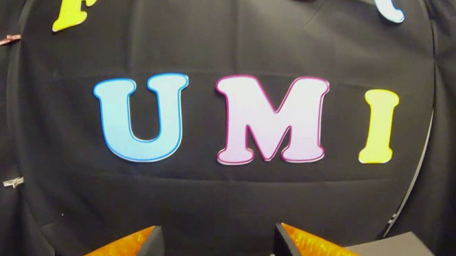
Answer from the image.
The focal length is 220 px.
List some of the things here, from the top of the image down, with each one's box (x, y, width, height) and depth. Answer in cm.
1. blue letter U: [93, 73, 96, 89], 68.4 cm
2. pink letter M: [216, 75, 113, 90], 68.6 cm
3. yellow letter I: [359, 89, 40, 75], 64.5 cm

